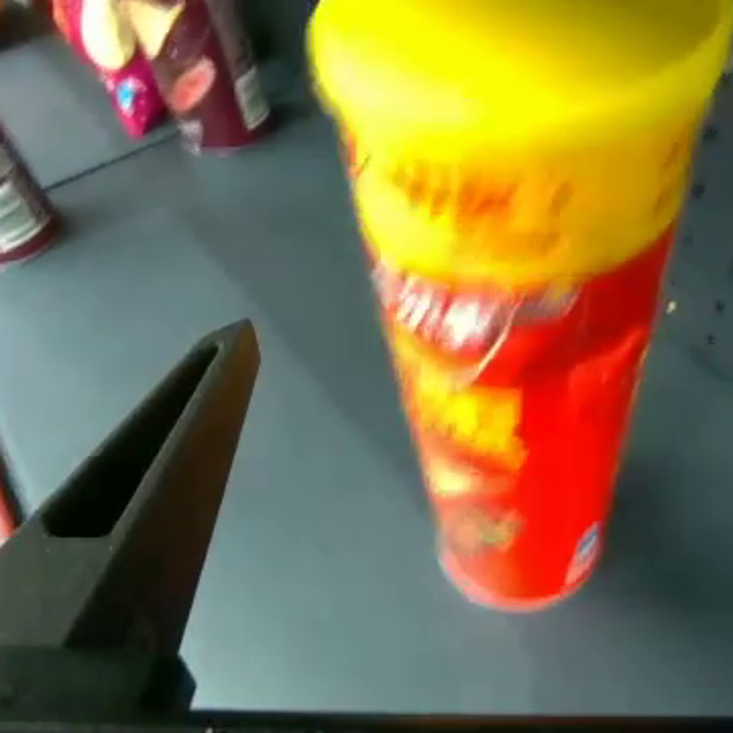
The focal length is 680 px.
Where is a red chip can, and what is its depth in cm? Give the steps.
Position in the image: (192, 43)
Edge pixels: (158, 84), (247, 45)
Apparent size = √((247 − 158)² + (84 − 45)²) = 97 px
Actual size ≈ 6.3 cm
Distance = focal length × actual size / apparent size = 680 × 6.3 / 97 = 44.2 cm
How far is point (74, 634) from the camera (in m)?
0.07
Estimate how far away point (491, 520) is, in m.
0.20
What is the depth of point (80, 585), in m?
0.07
